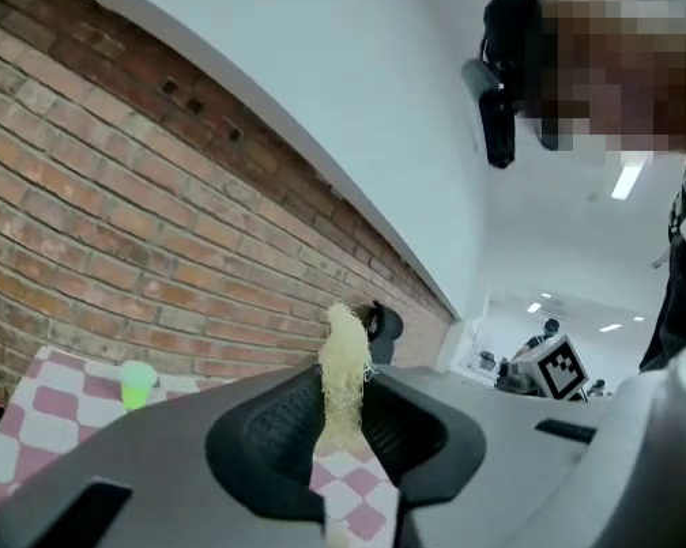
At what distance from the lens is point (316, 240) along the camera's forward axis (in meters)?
0.69

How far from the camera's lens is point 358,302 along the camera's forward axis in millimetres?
951

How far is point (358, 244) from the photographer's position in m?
0.86

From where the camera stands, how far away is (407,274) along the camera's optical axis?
1275mm

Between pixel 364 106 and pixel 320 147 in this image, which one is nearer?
pixel 320 147

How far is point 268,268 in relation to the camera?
1.922 feet

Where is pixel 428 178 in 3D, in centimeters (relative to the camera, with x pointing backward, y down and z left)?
(-92.6, -47.2, -42.4)

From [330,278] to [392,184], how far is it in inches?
16.64

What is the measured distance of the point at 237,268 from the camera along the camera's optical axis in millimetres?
518

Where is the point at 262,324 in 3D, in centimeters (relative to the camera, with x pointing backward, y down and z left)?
(-60.6, 15.7, 24.9)

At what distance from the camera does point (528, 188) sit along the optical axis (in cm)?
193.1

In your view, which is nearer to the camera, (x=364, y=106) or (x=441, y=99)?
(x=364, y=106)

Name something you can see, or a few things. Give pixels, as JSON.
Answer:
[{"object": "brush", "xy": [343, 355]}]

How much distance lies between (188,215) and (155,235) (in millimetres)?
87

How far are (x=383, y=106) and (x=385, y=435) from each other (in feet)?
2.73

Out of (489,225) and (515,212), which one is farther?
(489,225)

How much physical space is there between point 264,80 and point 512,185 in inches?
116.74

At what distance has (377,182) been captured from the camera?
0.64 m
